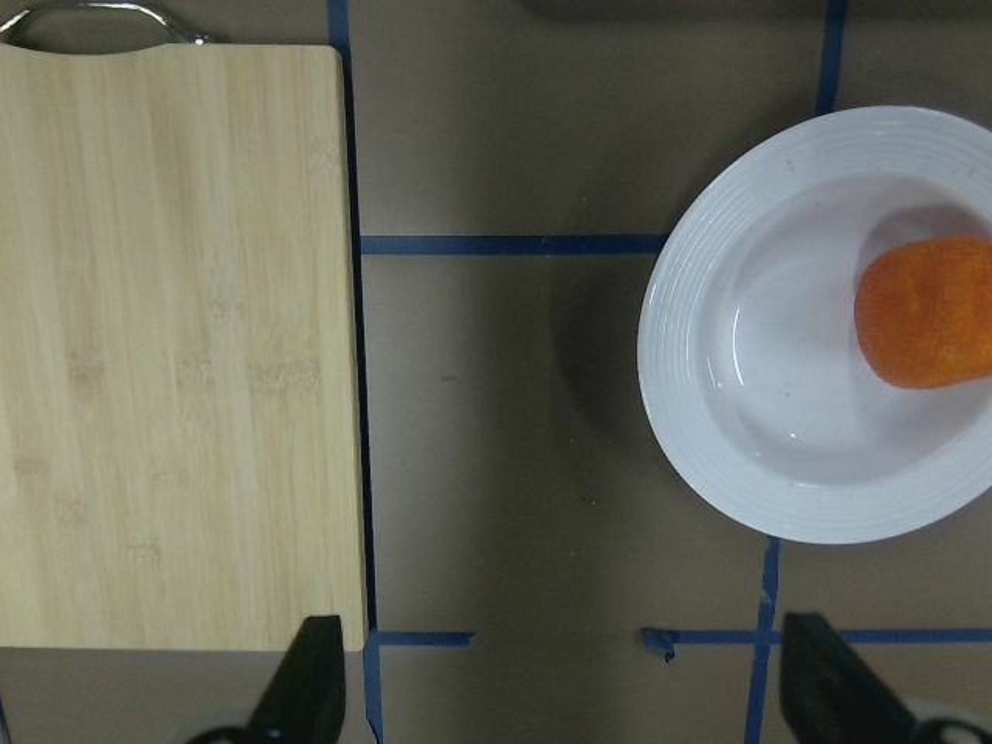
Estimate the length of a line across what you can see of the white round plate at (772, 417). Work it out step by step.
Physical size: about 21.7 cm
Edge pixels: (815, 118), (815, 541)
Size in pixels = 541 - 118 = 423 px
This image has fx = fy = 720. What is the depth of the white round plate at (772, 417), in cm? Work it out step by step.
Distance = focal length * physical size / size in pixels = 720 * 21.7 / 423 = 36.9 cm
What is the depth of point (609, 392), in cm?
39.7
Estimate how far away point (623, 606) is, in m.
0.431
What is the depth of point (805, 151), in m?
0.335
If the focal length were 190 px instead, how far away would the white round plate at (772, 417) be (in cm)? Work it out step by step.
Distance = focal length * physical size / size in pixels = 190 * 21.7 / 423 = 9.7 cm
